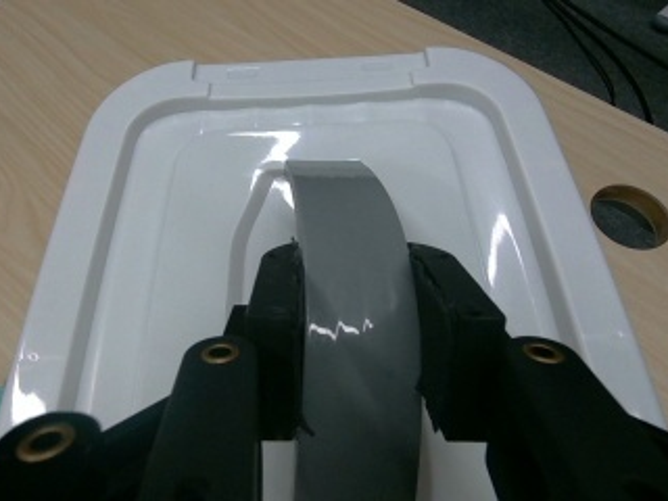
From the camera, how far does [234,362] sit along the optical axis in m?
0.067

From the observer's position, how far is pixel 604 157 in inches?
12.78

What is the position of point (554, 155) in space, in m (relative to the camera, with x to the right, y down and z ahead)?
(0.086, -0.037, 0.180)

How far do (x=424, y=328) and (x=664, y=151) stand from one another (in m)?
0.335

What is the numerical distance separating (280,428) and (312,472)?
0.012 m

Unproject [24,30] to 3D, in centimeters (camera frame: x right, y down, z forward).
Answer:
(-28.0, -19.9, 39.4)

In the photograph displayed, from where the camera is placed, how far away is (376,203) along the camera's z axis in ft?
0.364

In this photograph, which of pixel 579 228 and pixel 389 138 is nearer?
pixel 579 228

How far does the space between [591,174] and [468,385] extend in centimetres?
29.7

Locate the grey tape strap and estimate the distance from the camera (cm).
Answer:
(353,282), 9.0 cm

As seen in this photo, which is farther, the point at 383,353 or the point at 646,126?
the point at 646,126

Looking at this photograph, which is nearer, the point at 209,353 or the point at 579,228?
the point at 209,353

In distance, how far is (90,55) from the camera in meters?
0.377

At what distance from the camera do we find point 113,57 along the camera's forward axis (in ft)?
1.234

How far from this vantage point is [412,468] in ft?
0.274

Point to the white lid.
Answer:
(132, 209)

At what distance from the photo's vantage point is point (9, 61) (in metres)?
0.374

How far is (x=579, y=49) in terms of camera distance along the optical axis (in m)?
1.297

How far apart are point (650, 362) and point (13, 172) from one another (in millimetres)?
429
